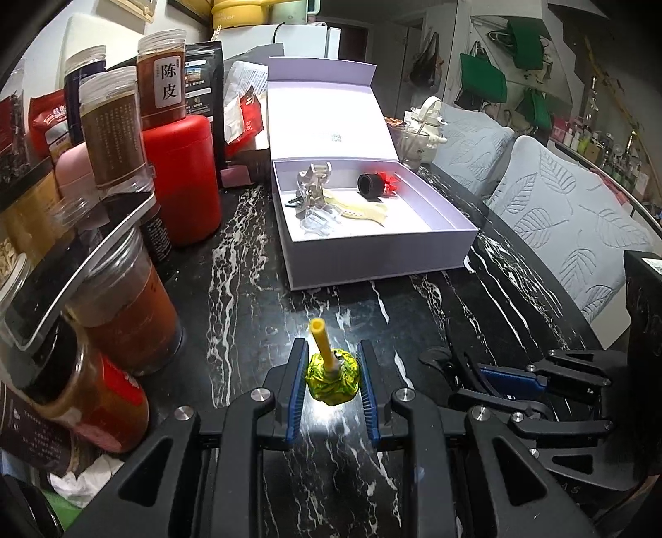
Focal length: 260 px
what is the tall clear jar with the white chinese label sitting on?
the red canister
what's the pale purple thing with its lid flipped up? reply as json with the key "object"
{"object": "box"}
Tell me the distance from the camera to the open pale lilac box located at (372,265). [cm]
It's about 25.4 cm away.
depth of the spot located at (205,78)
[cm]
Maybe 25.4 cm.
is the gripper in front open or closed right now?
partly open, around a small object
